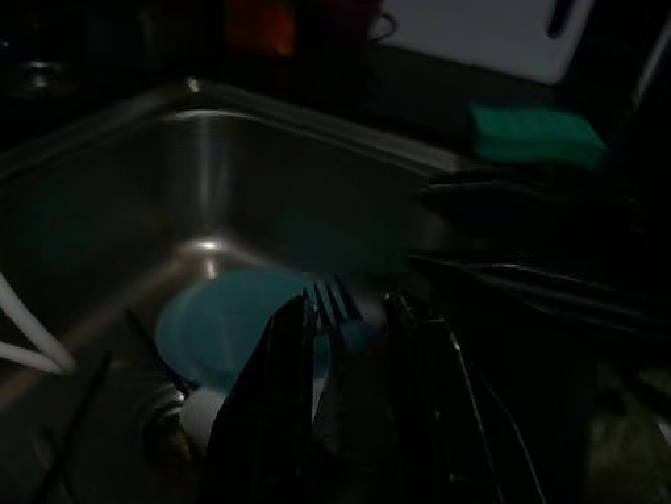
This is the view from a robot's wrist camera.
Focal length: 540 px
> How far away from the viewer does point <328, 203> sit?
58 cm
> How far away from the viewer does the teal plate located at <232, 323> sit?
57 cm
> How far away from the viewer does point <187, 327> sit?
55 cm
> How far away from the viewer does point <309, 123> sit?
56 cm
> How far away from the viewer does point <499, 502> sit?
6 cm
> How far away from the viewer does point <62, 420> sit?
46 cm
